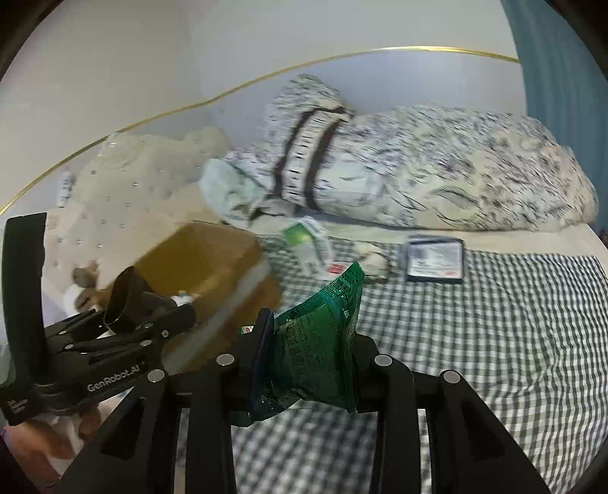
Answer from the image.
3D distance between the point at column 222, row 122 and the point at column 382, row 285: 170.4 cm
the point at column 403, row 256 z-depth: 45.4 cm
camera range to the point at column 222, row 122: 149.7 cm
the point at column 495, row 231/the point at column 207, row 158 closer to camera: The point at column 495, row 231
